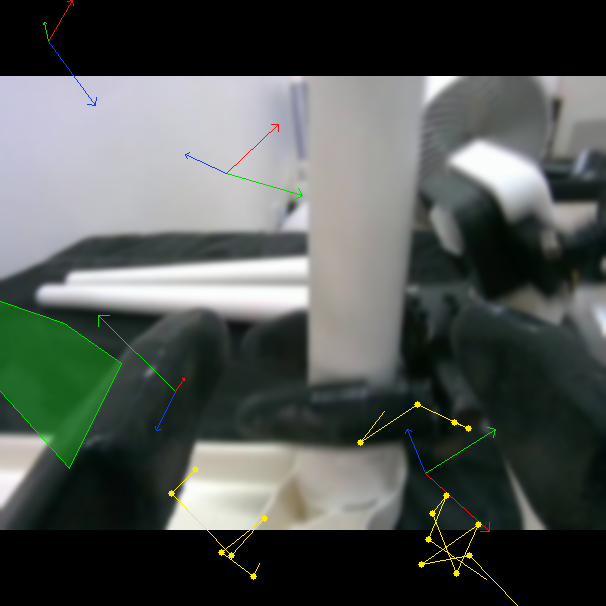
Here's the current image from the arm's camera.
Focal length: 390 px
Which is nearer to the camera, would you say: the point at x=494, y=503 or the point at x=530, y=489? point at x=530, y=489
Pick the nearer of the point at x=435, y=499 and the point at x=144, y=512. point at x=144, y=512
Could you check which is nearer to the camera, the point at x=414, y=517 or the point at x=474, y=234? point at x=474, y=234
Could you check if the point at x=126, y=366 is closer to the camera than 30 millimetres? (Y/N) N.
